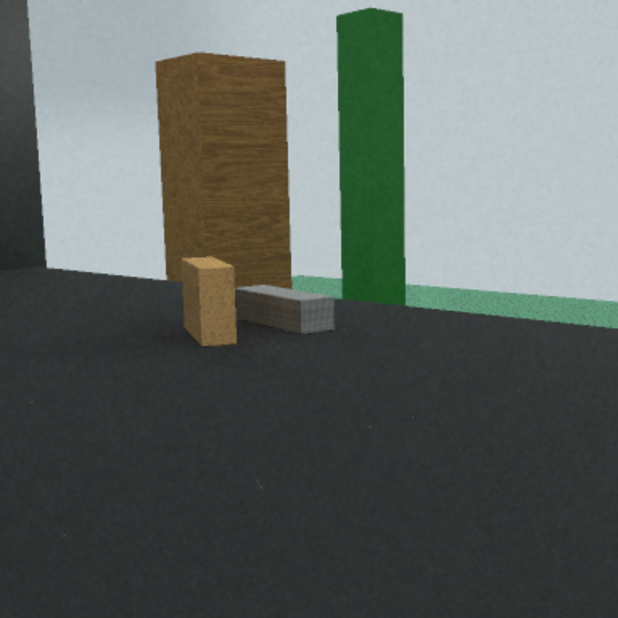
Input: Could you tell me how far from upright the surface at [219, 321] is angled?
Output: 0°
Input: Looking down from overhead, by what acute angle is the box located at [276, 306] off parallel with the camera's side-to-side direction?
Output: 56°
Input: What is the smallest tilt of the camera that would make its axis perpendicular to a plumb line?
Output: 9°
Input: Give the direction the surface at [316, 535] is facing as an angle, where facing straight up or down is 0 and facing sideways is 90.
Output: 0°
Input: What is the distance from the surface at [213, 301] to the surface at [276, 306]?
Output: 0.075 meters
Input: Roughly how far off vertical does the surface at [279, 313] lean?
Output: 0°
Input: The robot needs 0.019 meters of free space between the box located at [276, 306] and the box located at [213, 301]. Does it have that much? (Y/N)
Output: Y
